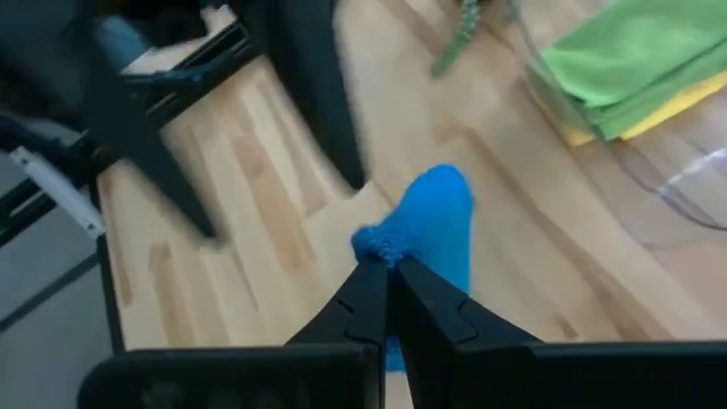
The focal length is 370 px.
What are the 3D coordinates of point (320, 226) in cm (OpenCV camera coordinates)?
(-4.7, 2.7, 42.6)

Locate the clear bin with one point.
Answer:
[682,194]

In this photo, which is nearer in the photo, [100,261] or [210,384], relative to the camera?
[210,384]

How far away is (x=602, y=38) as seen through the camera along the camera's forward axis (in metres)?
0.31

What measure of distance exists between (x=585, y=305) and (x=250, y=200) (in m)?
0.38

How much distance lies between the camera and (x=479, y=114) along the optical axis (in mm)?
407

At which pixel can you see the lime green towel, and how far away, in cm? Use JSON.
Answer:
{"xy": [631, 63], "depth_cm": 29.4}

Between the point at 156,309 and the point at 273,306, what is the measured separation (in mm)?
171

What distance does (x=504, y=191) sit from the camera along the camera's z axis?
37.0 centimetres

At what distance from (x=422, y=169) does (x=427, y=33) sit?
187mm

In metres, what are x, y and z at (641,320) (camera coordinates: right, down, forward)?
(0.229, 0.096, 0.299)

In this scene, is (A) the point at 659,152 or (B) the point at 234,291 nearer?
(A) the point at 659,152

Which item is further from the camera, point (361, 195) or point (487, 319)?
point (361, 195)

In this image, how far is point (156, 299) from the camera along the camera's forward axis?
0.47 meters

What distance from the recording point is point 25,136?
0.49 metres

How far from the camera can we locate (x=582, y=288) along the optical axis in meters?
0.32

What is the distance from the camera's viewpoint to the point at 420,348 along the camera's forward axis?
7.8 centimetres

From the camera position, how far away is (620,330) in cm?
30.2

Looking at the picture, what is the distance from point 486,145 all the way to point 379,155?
0.12 metres
